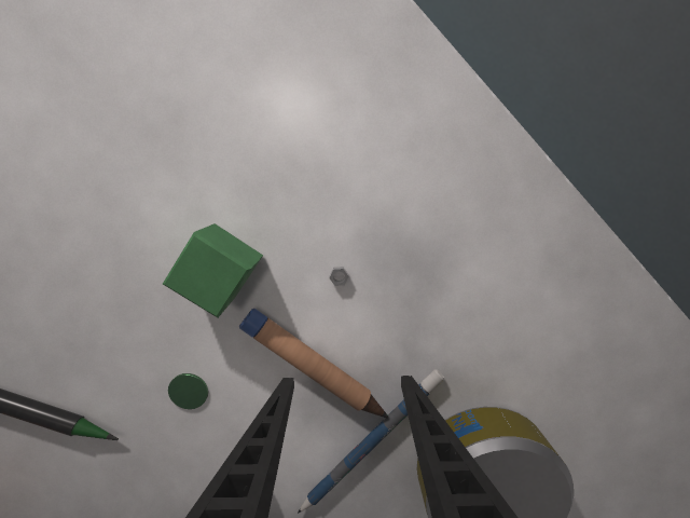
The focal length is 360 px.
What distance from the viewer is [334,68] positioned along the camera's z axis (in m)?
0.181

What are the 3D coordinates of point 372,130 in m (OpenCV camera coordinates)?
(0.014, -0.067, 0.188)

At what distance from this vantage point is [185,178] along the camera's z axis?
0.631ft

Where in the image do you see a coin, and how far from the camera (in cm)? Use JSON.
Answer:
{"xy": [188, 391], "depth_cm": 22.0}

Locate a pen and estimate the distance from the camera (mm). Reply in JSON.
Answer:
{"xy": [368, 445], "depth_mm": 224}

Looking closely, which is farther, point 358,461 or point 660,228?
point 660,228

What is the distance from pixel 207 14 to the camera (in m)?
0.174

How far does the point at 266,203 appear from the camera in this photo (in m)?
0.196

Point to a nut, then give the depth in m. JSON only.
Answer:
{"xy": [339, 282], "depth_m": 0.204}

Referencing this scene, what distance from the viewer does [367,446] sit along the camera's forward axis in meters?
0.224

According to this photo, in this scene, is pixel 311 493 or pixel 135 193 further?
pixel 311 493

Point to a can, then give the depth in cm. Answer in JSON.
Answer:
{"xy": [513, 461], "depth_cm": 19.6}

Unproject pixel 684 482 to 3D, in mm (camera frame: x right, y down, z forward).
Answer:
(230, 152, 243)

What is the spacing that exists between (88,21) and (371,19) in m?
0.137

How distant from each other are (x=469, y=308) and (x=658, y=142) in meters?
0.531

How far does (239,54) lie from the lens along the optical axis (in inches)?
7.04

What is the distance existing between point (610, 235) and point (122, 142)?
0.271 m

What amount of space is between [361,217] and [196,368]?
0.445 ft

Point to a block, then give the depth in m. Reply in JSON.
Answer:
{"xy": [212, 269], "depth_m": 0.172}

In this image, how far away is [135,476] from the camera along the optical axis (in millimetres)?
237

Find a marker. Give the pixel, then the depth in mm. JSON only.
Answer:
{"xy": [309, 363], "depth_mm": 204}

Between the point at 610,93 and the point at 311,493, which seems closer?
the point at 311,493

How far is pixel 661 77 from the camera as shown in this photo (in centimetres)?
43.5
